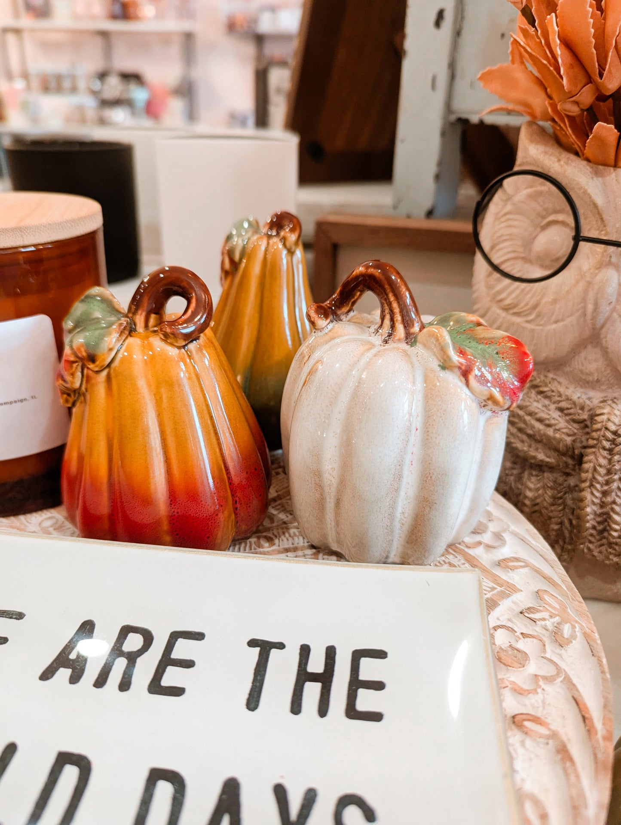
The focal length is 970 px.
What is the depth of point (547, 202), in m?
0.441
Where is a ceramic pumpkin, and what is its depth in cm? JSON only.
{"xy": [395, 421], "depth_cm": 35.8}
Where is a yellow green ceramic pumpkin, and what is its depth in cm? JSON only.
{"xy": [263, 311], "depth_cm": 44.0}
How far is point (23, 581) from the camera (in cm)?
35.4
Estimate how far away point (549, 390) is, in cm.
45.7
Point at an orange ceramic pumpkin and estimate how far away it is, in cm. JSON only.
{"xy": [158, 422], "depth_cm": 37.1}
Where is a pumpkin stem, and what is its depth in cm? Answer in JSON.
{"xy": [384, 293], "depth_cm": 37.5}
